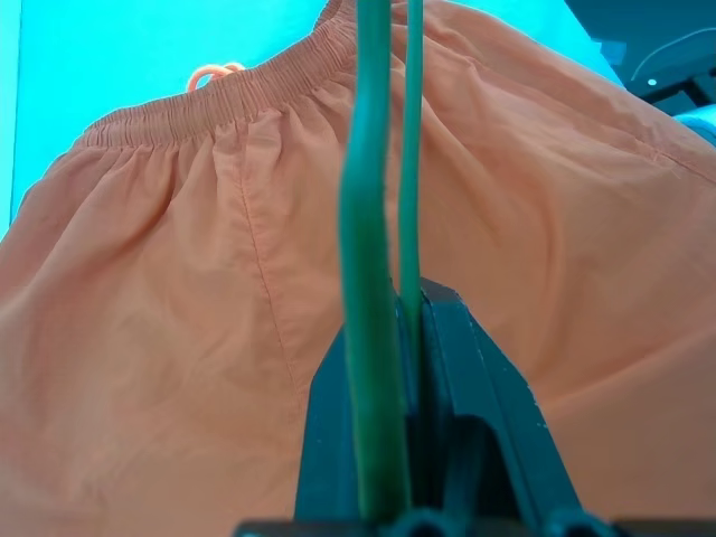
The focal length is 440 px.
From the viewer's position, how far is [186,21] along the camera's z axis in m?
0.337

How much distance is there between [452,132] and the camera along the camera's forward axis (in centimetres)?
23.3

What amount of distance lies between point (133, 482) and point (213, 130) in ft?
0.611

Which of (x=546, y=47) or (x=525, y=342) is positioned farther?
(x=546, y=47)

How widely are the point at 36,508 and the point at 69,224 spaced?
0.136 metres

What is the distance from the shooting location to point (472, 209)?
217mm

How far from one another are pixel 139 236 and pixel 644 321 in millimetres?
251

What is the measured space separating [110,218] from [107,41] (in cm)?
19.5

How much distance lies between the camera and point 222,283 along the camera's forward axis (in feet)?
0.702

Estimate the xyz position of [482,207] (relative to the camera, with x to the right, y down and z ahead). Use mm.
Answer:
(61, -31, 216)

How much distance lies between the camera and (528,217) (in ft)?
0.684

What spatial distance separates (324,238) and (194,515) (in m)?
0.135

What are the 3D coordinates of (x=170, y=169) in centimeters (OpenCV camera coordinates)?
(-10.7, -5.8, 25.1)

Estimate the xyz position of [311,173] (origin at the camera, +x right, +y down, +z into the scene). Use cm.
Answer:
(-2.5, -5.1, 23.4)

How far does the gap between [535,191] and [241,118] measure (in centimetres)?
16.6

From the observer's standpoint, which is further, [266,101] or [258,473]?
[266,101]

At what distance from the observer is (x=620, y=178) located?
8.15 inches

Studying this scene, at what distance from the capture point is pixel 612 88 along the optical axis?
0.229m

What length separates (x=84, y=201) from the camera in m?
0.235

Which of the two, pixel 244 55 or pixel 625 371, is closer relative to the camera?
pixel 625 371

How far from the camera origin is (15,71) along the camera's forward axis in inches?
13.60
